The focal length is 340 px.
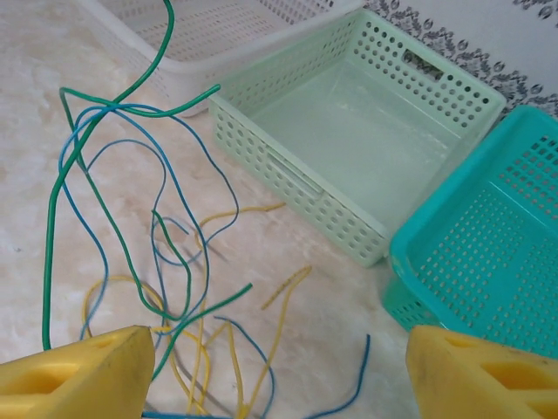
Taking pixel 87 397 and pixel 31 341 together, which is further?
pixel 31 341

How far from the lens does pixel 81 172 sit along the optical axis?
0.36 m

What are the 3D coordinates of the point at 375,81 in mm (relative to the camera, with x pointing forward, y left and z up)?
(559, -157, 215)

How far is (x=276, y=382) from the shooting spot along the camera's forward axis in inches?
11.46

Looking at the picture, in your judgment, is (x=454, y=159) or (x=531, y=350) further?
(x=454, y=159)

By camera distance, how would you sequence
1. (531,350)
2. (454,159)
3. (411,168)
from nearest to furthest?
(531,350), (454,159), (411,168)

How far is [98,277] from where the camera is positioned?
0.30 m

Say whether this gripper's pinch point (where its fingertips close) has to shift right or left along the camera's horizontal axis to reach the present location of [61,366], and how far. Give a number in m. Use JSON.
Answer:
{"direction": "left", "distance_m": 0.047}

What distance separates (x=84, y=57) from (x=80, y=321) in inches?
13.86

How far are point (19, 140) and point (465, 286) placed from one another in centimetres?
51.2

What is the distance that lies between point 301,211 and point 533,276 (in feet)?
0.98

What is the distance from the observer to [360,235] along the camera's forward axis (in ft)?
1.09

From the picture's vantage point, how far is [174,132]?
41.4 cm

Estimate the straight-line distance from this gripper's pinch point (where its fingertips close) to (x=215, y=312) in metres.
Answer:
0.23

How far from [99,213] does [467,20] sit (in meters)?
0.54

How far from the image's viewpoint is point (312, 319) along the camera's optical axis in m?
0.33

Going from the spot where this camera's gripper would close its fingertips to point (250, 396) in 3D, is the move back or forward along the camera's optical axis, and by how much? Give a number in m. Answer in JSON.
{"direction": "forward", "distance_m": 0.188}

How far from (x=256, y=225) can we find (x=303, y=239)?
0.05m

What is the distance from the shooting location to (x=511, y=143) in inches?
17.34

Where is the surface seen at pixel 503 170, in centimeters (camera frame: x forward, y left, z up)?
(46.6, -30.8, 5.8)

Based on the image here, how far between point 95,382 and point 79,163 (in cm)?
34.5

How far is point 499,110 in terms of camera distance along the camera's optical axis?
17.74 inches

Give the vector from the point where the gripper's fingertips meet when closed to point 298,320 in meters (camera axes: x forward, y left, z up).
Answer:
(0.231, -0.018, -0.066)

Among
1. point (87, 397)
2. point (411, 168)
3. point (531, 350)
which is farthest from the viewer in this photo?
point (411, 168)

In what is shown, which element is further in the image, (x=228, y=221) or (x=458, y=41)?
(x=458, y=41)

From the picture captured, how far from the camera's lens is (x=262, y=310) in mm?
322

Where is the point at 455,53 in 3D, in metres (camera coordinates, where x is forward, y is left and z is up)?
(0.509, -0.264, 0.239)
